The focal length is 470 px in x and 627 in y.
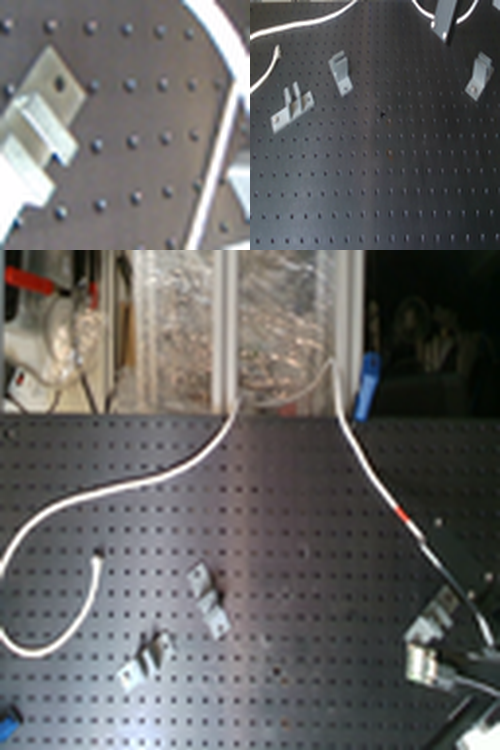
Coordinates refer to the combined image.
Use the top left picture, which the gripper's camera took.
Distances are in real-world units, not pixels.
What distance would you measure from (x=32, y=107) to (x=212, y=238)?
0.154m

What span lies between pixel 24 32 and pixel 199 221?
0.461 ft

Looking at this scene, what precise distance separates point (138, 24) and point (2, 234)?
4.75 inches

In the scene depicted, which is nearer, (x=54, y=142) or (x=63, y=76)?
(x=54, y=142)

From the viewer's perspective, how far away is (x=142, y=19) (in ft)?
0.903

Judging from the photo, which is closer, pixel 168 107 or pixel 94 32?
pixel 94 32

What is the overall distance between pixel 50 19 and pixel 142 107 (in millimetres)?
68

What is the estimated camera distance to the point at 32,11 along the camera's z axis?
0.771 ft

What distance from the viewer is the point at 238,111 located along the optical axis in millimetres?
321

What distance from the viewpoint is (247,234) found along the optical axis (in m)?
0.325

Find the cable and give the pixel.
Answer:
[243, 76]

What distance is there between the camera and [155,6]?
282 mm

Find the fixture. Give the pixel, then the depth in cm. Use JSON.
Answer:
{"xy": [15, 164], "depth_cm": 19.8}

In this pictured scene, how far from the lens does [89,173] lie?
25.2cm

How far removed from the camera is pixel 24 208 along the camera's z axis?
0.229 m

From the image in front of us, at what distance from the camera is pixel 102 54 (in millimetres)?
259

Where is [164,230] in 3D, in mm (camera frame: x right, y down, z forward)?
(24, 48, 281)

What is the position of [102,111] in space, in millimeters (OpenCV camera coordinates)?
(-12, -5, 258)

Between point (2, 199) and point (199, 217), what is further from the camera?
point (199, 217)
